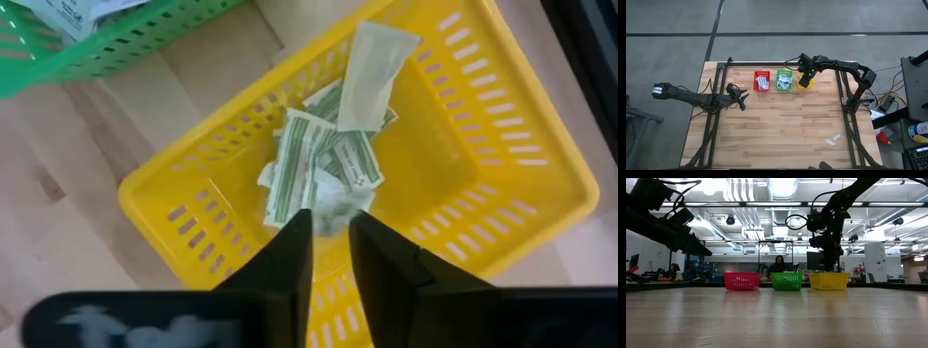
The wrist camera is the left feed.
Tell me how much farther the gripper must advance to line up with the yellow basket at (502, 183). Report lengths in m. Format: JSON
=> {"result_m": 0.047}
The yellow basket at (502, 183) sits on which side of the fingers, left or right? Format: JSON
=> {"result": "right"}
